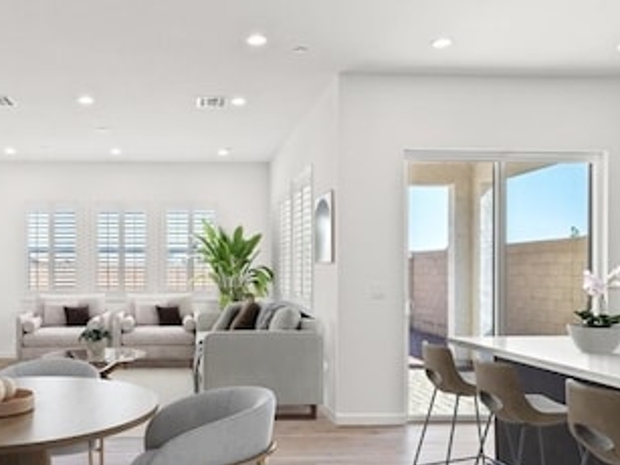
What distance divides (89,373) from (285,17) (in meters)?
2.48

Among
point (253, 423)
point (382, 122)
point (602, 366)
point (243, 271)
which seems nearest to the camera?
point (253, 423)

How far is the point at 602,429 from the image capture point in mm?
2141

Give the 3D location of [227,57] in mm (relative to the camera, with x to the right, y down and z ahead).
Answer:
(-636, -1291, 4680)

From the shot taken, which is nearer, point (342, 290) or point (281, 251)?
point (342, 290)

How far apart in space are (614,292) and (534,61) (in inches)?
77.2

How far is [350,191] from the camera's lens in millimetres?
5220

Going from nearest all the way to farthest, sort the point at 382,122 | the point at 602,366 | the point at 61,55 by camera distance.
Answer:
the point at 602,366 < the point at 61,55 < the point at 382,122

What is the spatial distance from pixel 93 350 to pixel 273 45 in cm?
306

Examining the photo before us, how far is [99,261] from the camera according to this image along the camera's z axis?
28.6 ft

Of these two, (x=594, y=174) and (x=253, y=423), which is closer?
(x=253, y=423)

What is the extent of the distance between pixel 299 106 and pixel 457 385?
360 centimetres

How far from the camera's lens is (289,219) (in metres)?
7.73

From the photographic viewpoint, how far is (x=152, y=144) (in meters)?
7.74

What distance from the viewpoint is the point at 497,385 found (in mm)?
2824

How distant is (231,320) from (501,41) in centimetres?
337

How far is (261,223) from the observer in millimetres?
9278

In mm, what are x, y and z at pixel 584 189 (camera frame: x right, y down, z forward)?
(2248, -346, 5773)

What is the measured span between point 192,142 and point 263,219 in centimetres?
197

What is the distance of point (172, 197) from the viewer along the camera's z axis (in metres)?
9.02

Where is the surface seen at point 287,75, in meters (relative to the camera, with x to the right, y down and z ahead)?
(-0.21, -1.27, 5.21)

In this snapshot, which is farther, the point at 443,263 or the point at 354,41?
the point at 443,263

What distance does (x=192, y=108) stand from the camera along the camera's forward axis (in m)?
6.11
